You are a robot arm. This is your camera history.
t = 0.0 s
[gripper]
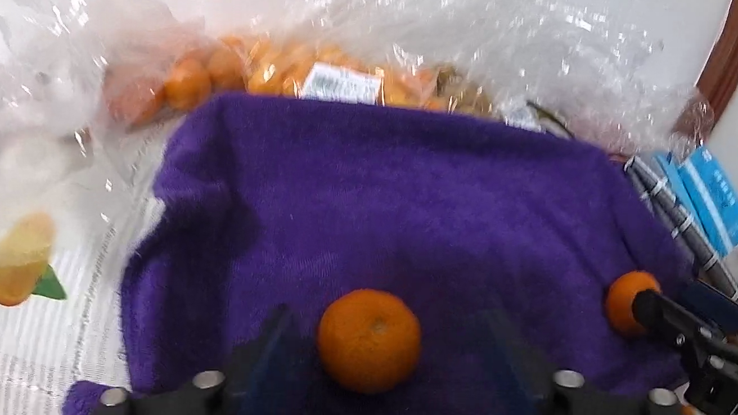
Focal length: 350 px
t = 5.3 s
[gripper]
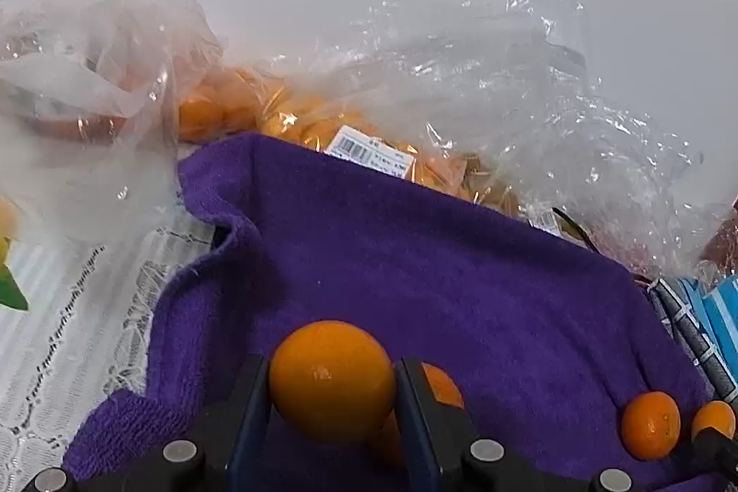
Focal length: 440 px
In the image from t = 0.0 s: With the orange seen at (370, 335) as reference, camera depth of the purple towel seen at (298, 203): farther.
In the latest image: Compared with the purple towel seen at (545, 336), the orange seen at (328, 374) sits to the left in the photo.
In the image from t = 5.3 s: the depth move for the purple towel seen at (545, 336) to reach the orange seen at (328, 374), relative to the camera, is closer
